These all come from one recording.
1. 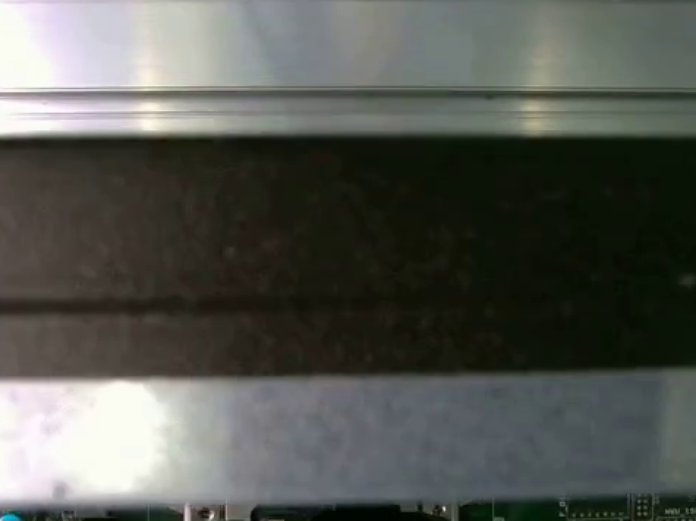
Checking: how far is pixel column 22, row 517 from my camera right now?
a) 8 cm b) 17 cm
b
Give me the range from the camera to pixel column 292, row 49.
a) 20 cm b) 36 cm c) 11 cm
a
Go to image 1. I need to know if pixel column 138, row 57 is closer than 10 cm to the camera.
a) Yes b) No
b
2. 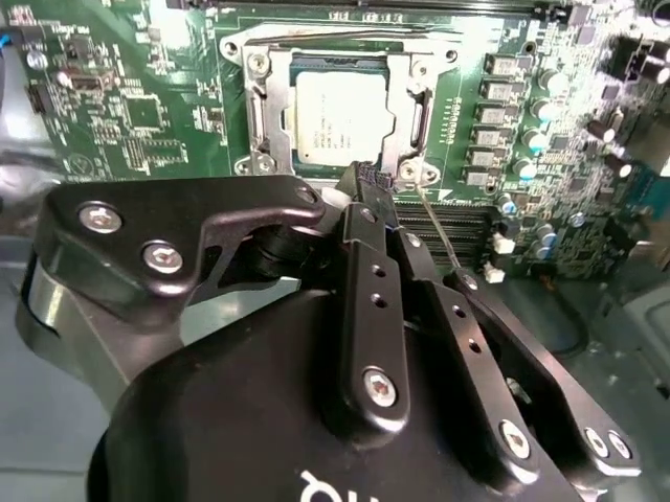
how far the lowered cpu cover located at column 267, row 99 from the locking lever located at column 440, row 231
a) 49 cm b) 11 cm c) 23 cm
b
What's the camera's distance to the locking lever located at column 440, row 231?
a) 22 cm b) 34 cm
a
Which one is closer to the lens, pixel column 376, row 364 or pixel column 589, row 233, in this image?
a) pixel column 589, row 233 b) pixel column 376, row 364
b
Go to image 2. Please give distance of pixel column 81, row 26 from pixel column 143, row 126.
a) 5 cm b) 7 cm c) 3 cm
a
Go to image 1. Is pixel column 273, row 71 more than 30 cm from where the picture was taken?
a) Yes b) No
b
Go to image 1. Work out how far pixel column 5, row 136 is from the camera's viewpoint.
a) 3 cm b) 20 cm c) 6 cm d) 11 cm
b
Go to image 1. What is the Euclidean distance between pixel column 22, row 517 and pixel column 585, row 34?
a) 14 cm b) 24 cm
b
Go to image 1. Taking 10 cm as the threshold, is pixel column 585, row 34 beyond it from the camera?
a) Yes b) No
a
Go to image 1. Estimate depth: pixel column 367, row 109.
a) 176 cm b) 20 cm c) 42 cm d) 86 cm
b
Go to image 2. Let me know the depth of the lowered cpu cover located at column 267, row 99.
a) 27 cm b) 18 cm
b
